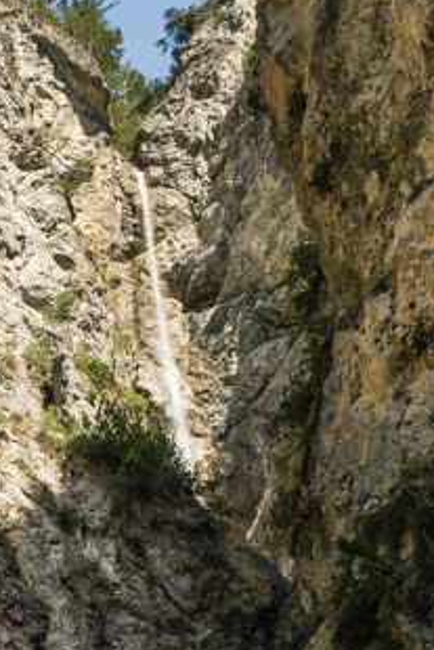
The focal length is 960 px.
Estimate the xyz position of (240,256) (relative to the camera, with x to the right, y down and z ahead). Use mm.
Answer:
(654, -2047, 31708)

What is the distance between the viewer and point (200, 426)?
2896cm

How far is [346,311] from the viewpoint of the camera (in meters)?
16.3

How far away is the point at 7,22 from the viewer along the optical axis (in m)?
33.9

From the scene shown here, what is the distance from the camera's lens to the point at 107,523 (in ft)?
69.4

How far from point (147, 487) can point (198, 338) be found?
9829mm

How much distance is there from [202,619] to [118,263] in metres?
15.1

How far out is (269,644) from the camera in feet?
65.7

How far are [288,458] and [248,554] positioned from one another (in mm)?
4904

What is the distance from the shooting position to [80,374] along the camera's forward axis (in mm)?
24829

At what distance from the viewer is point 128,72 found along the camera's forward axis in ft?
134

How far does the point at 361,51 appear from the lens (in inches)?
654

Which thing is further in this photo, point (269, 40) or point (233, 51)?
point (233, 51)

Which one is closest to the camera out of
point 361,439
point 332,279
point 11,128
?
point 361,439

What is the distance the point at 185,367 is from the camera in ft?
100

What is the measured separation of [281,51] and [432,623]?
443 inches

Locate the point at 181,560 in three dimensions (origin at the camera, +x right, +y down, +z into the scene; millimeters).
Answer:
(-765, 5244, 21011)

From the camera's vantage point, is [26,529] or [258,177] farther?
[258,177]

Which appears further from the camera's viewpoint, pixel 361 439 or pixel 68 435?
pixel 68 435

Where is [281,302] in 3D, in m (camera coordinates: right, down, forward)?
(1.84, -0.55, 29.19)

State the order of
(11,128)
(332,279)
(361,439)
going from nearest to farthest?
1. (361,439)
2. (332,279)
3. (11,128)

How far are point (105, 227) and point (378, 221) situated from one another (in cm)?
1795

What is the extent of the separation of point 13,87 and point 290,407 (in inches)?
696
